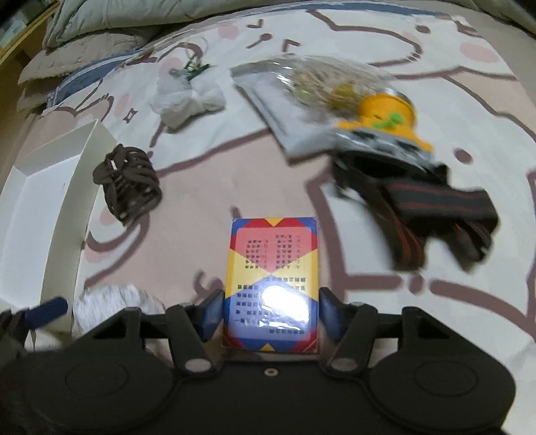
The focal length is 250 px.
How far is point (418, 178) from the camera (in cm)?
14.0
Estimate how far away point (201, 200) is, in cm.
21.1
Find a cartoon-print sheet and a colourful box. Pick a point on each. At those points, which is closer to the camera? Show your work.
Cartoon-print sheet: at (222, 169), depth ≈ 21.7 cm
Colourful box: at (270, 312), depth ≈ 12.8 cm
Depths: 12.8 < 21.7
Closer: colourful box
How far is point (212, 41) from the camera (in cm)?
28.4
